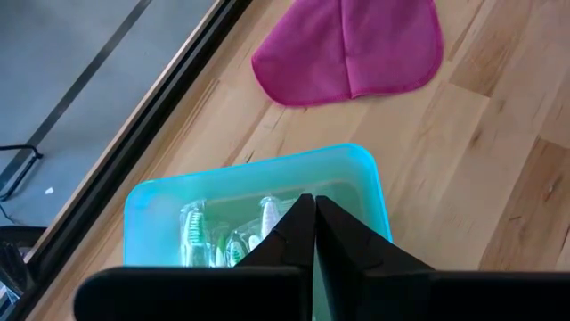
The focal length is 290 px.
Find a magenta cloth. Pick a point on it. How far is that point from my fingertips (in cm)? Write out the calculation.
Where the fingertips would meet: pixel (313, 213), depth ≈ 11.0 cm
Magenta cloth: pixel (347, 49), depth ≈ 29.3 cm
Ahead = object depth - fingertip depth = 29.3 - 11.0 = 18.3 cm
Right of the fingertips ≈ 5.2 cm
Down from the fingertips ≈ -13.4 cm
Total distance = √(ahead² + right² + down²) = √(18.3² + 5.2² + (-13.4)²) = 23.3 cm
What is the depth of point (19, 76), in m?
1.660
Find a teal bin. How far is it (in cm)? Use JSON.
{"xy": [333, 172], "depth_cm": 24.8}
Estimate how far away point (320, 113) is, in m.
0.284
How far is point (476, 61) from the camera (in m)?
0.270
